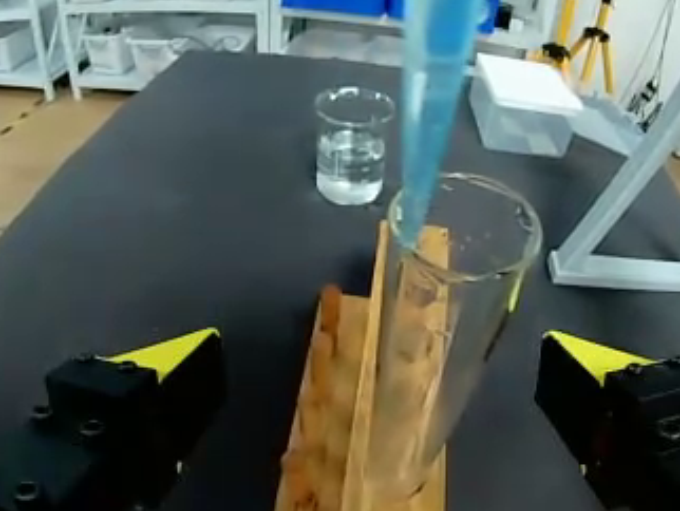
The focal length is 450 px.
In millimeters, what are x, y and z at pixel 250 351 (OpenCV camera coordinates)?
(-57, 62, 276)

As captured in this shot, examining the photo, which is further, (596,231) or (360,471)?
(596,231)

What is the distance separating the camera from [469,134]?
1.558 ft

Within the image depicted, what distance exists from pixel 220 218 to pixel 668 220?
441mm

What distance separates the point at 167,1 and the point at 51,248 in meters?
1.78

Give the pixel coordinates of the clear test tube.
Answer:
(440, 324)

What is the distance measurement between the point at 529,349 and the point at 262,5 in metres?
1.75

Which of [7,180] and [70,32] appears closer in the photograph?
[7,180]

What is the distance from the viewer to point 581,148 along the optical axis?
0.46 meters

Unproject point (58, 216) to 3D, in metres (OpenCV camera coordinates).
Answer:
(-0.259, -0.024, 0.349)

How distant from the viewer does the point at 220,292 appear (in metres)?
0.31

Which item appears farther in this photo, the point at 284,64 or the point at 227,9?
the point at 227,9

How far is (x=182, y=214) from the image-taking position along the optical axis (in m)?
0.36

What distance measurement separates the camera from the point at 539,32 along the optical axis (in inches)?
63.11

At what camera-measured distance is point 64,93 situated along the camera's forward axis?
210.2 centimetres

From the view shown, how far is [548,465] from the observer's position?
21.9 cm

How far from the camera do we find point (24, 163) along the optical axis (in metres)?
1.64

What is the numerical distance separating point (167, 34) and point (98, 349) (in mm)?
2102
